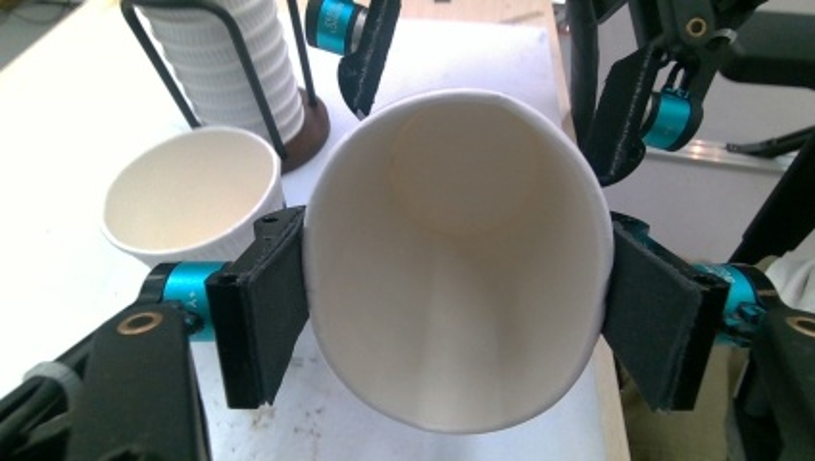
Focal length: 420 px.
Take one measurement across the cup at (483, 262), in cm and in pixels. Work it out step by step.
Actual size ~ 6.3 cm
Endpoints: (306, 262), (612, 262)
Apparent size = 612 - 306 = 306 px
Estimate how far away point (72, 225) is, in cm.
29.6
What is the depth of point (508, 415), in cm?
9.3
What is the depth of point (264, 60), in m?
0.27
